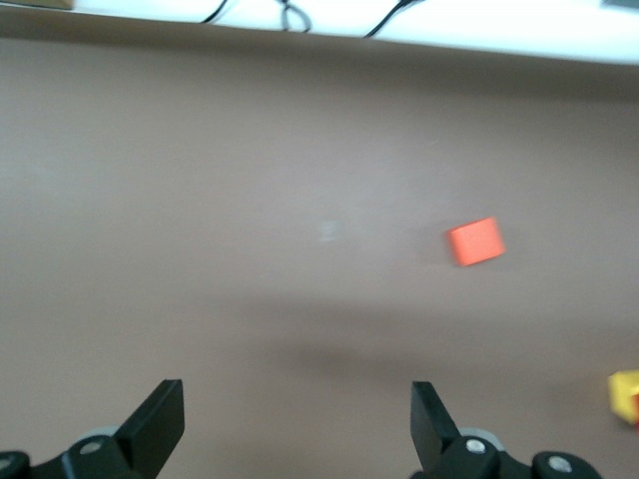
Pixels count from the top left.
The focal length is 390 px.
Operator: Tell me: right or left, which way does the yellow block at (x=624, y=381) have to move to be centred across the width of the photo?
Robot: left
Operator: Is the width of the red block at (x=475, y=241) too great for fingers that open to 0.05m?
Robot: yes
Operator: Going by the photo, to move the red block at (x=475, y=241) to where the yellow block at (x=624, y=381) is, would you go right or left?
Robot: right
